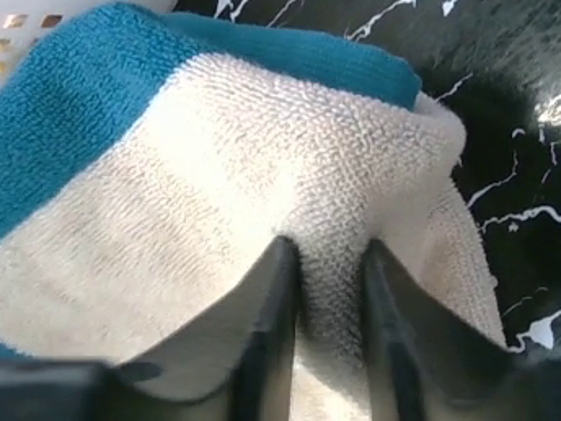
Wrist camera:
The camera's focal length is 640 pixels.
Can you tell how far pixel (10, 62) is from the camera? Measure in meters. 0.224 m
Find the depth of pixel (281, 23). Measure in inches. 9.2 in
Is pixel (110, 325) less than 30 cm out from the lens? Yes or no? yes
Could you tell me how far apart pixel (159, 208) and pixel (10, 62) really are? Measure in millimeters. 98 mm
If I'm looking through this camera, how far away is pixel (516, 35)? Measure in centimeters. 17.4 cm
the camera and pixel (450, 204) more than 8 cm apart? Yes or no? yes
